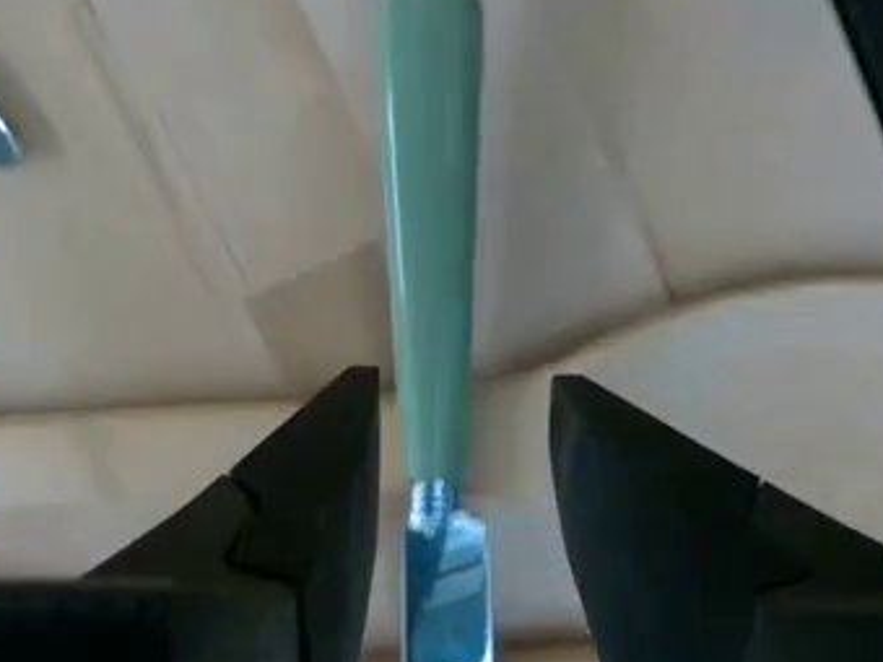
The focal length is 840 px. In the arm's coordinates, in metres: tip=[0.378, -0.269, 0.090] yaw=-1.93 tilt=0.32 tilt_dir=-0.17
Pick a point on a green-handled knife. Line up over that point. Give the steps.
Green-handled knife: pixel (429, 245)
Where the gripper would land: (456, 364)
Gap right in the picture: about -0.005 m
Gap up in the picture: about 0.024 m
Picture right, in the arm's axes = (cos(yaw), sin(yaw)) = (cos(-1.93), sin(-1.93)) = (-0.352, -0.936)
Picture up, in the arm's axes = (-sin(yaw), cos(yaw)) = (0.936, -0.352)
Move = gap right * picture right + gap up * picture up = -0.005 * (-0.352, -0.936) + 0.024 * (0.936, -0.352) = (0.024, -0.004) m
New position = tip + move = (0.378, -0.269) + (0.024, -0.004) = (0.402, -0.273) m
Distance to move = sqrt(0.024^2 + (-0.004)^2) = 0.024 m
Lined up before moving (within 0.02 m)? 0.024 >= 0.02, so no
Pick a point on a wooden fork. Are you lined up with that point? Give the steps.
Wooden fork: pixel (795, 388)
Where the gripper would land: (456, 364)
Gap right in the picture: about 0.071 m
Gap up in the picture: about -0.007 m
Picture right, in the arm's axes = (cos(yaw), sin(yaw)) = (cos(-1.93), sin(-1.93)) = (-0.352, -0.936)
Picture up, in the arm's axes = (-sin(yaw), cos(yaw)) = (0.936, -0.352)
Move = gap right * picture right + gap up * picture up = 0.071 * (-0.352, -0.936) + (-0.007) * (0.936, -0.352) = (-0.032, -0.064) m
New position = tip + move = (0.378, -0.269) + (-0.032, -0.064) = (0.346, -0.333) m
Distance to move = sqrt((-0.032)^2 + (-0.064)^2) = 0.072 m
Lined up (within 0.02 m)? 0.072 >= 0.02, so no
